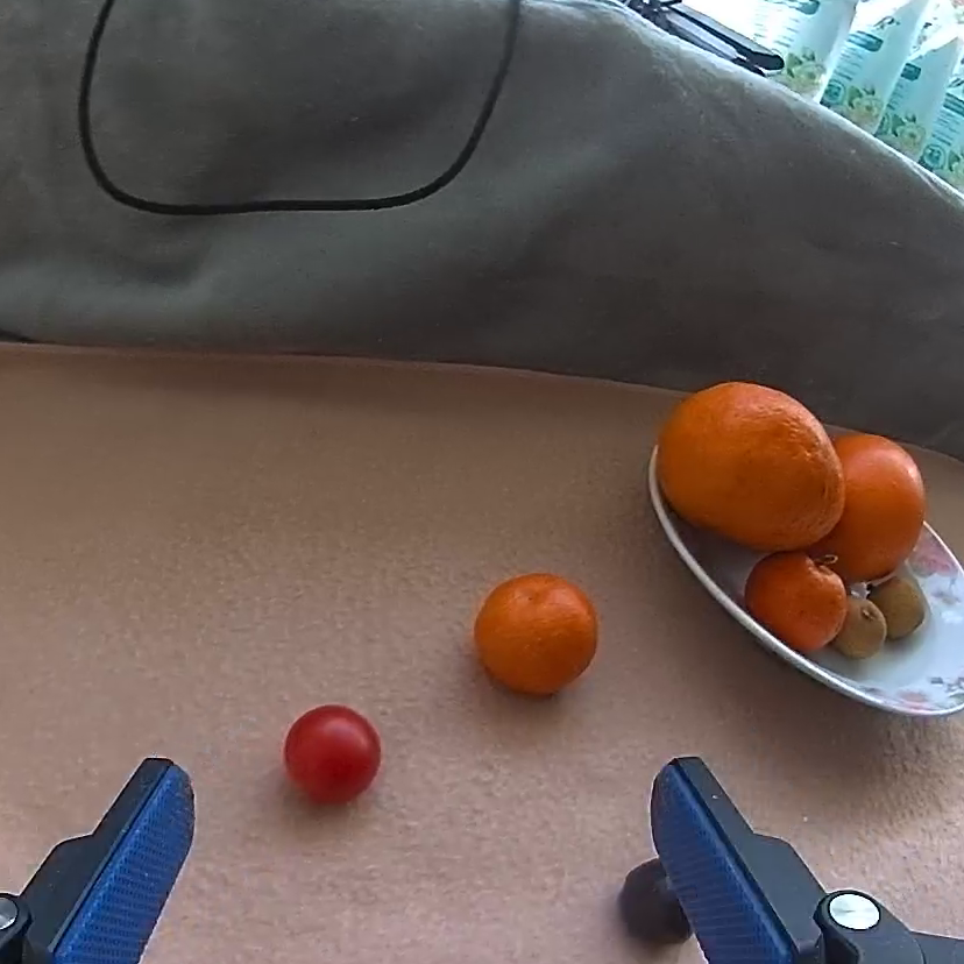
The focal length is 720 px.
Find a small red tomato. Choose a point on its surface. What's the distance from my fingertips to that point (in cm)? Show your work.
Where the fingertips would meet: pixel (422, 762), depth ≈ 13.1 cm
Small red tomato: pixel (330, 750), depth ≈ 17.3 cm
Ahead = object depth - fingertip depth = 17.3 - 13.1 = 4.2 cm
Right of the fingertips ≈ -2.3 cm
Down from the fingertips ≈ 0.9 cm
Distance = √(ahead² + right² + down²) = √(4.2² + (-2.3)² + 0.9²) = 4.9 cm
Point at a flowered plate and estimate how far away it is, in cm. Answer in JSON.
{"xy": [937, 672], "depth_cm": 23.9}
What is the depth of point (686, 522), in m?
0.254
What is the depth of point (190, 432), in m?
0.271
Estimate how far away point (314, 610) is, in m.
0.225
